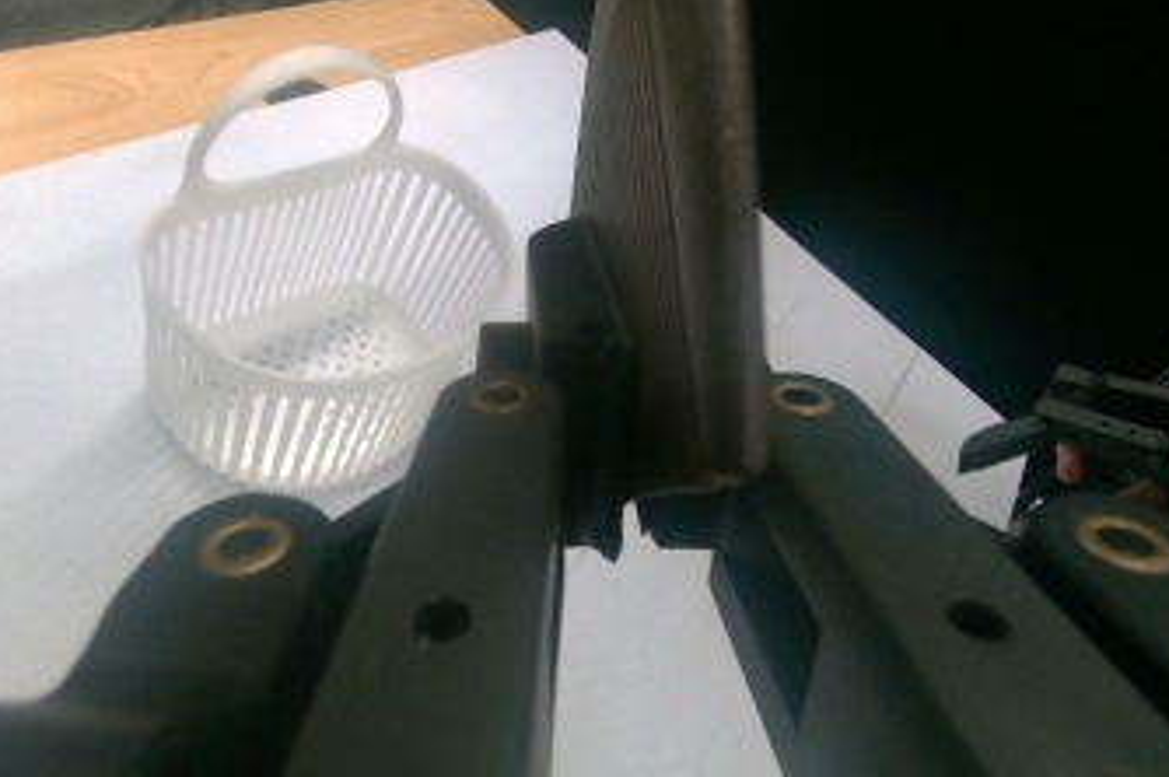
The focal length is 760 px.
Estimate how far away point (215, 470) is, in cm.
28.9
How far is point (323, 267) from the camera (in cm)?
34.5
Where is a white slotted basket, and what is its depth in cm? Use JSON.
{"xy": [327, 267], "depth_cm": 34.7}
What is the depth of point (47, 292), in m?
0.311
